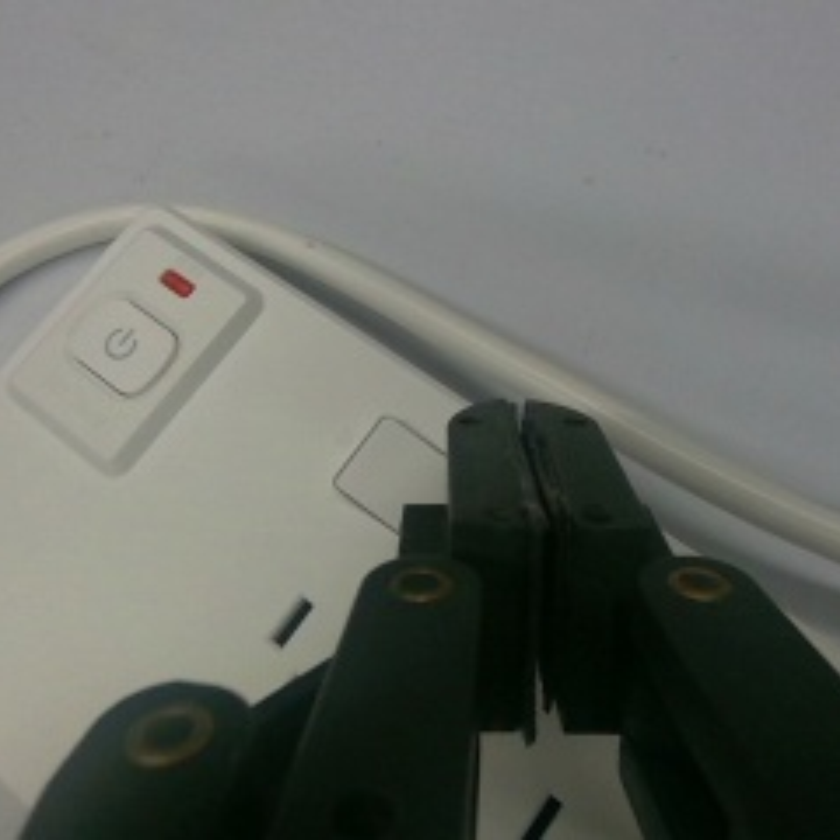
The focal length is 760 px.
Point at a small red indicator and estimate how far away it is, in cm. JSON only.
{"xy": [176, 281], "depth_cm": 13.0}
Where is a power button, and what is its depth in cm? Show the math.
Position in the image: (124, 344)
Opposite edges: (98, 377), (145, 316)
Span in the image = sqrt((145 - 98)**2 + (377 - 316)**2) = 77 px
True span ~ 1.3 cm
Distance from the camera = focal length * true span / span in the image = 760 * 1.3 / 77 = 12.8 cm
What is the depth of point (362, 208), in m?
0.162
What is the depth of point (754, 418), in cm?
13.9
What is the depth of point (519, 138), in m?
0.163
